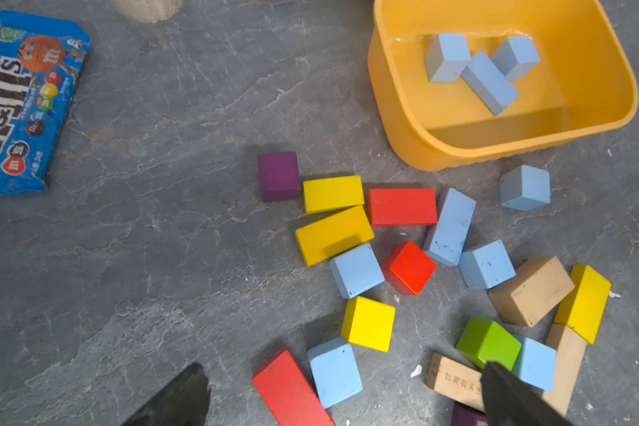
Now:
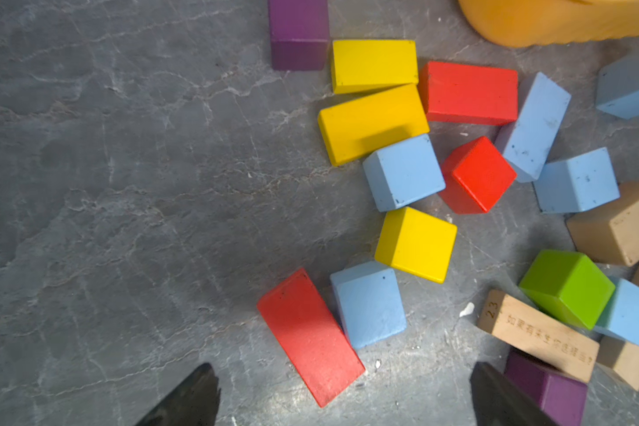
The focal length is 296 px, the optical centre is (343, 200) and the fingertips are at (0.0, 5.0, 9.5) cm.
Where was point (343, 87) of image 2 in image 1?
[311, 211]
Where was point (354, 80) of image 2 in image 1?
[319, 207]
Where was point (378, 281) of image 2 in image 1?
[339, 354]
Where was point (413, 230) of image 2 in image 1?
[363, 313]
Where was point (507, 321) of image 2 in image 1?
[445, 378]
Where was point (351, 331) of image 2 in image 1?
[322, 396]
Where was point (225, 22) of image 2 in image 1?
[230, 173]
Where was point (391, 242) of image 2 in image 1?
[349, 323]
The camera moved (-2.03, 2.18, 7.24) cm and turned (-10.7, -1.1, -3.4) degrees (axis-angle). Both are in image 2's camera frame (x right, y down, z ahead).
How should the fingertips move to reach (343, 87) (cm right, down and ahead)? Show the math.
Same point in image 1: (311, 211)
Lens distortion: small, but non-square pixels can throw off triangulation
Estimated depth ≈ 16.7 cm
Right of the camera ≈ 0.0 cm
Down from the camera ≈ -6.0 cm
Offset = (right, down, depth) - fingertips = (0.0, -6.0, 16.7) - (0.0, 5.0, 9.5) = (0.0, -11.0, 7.2) cm
If I closed now, would that point be between the fingertips? no
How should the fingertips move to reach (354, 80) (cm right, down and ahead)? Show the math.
Same point in image 1: (319, 207)
Lens distortion: small, but non-square pixels can throw off triangulation
Estimated depth ≈ 16.6 cm
Right of the camera ≈ 0.6 cm
Down from the camera ≈ -6.3 cm
Offset = (right, down, depth) - fingertips = (0.6, -6.3, 16.6) - (0.0, 5.0, 9.5) = (0.6, -11.3, 7.1) cm
If I closed now, would that point be between the fingertips? no
